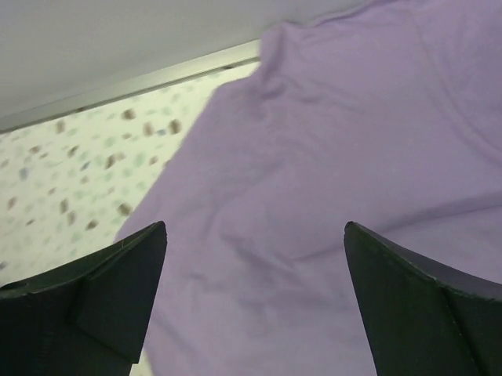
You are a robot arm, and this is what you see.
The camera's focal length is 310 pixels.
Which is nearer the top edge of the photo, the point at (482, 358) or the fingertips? The fingertips are nearer the top of the photo than the point at (482, 358).
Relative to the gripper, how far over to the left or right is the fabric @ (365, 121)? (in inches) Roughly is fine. Estimate: 4 inches right.
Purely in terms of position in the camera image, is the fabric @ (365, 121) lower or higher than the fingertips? In the camera image, the fabric @ (365, 121) appears higher than the fingertips.
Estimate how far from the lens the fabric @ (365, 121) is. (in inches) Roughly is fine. The camera is 12 inches from the fabric @ (365, 121).
